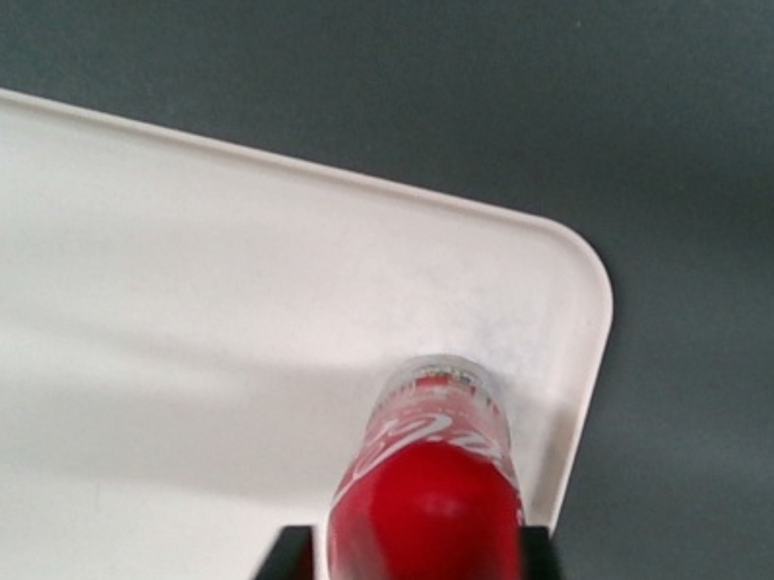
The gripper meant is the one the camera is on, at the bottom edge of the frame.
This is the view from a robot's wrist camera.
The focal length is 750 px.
The camera depth at the bottle is 170 millimeters.
The lateral and vertical move bringing the gripper in line with the tray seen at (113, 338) is 126 millimeters to the left and 23 millimeters up.
The end effector points straight at the bottle after shifting 4 millimeters to the right and 4 millimeters up.
Measured from the camera, the tray is 298 millimeters away.
